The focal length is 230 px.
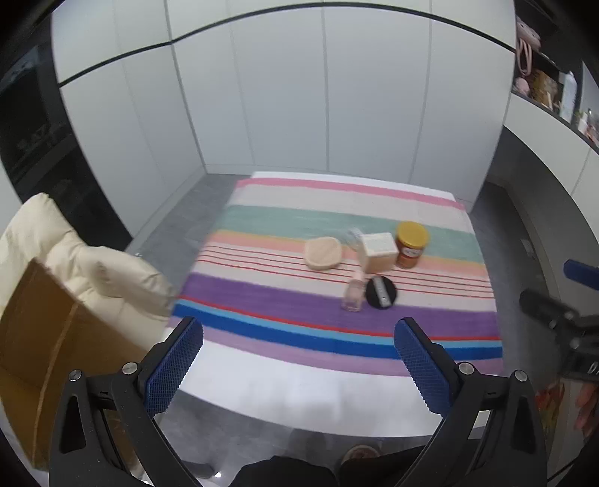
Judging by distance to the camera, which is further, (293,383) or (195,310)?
(195,310)

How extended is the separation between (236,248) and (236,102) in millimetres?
1085

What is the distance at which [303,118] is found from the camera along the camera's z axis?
3.479 ft

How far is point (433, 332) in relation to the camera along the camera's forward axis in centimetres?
29.2

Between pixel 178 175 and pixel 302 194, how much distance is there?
45.58 inches

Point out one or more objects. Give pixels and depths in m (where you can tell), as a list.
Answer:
- small beige box (379, 252): 0.334 m
- striped cloth (337, 310): 0.334 m
- black round puff (381, 293): 0.327 m
- cardboard box (44, 329)
- yellow lid (410, 244): 0.328 m
- cream puffy jacket (75, 255)

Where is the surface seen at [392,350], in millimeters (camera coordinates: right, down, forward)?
(133, 137, 285)

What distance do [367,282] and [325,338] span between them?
0.112 m

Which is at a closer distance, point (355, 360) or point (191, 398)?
point (355, 360)

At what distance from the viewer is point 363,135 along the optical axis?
3.389 feet

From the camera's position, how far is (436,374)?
0.207ft

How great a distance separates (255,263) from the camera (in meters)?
0.401

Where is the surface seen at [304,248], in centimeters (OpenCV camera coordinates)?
(1.1, -0.7, 41.5)

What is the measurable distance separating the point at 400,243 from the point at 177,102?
4.861ft

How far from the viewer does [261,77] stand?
3.029 ft

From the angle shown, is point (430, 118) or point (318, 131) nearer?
point (430, 118)

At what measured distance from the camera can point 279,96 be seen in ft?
3.252

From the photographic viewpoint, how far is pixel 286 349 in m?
0.300
